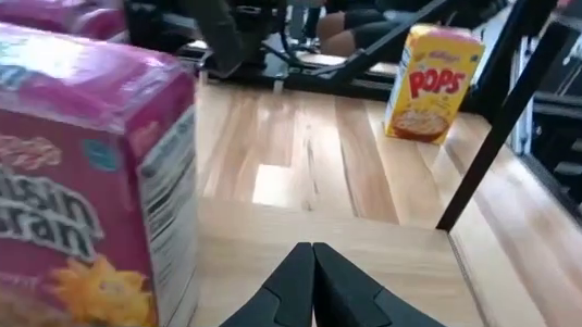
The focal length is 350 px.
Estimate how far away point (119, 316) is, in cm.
12.2
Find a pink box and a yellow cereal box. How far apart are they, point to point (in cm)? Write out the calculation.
Pink box: pixel (64, 152), depth: about 8.6 cm
Yellow cereal box: pixel (444, 52), depth: about 36.8 cm
Gap across the image: about 26.5 cm
Depth gap = 36.8 - 8.6 = 28.2 cm
Straight-line distance = sqrt(gap across the image^2 + depth gap^2) = sqrt(26.5^2 + 28.2^2) = 38.7 cm
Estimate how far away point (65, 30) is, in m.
0.118
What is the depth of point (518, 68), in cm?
45.4
